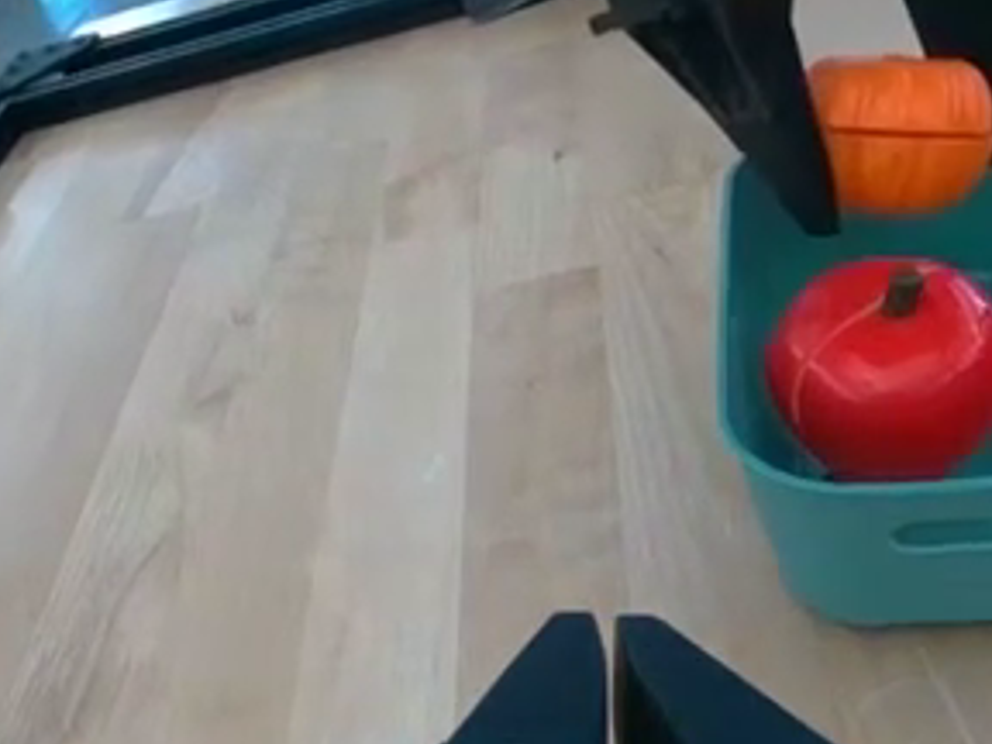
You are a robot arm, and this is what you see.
**Question:** Give your best guess for how wide the red fruit @ (890,353) is. Use mm. Roughly is fine.
**Answer:** 53 millimetres

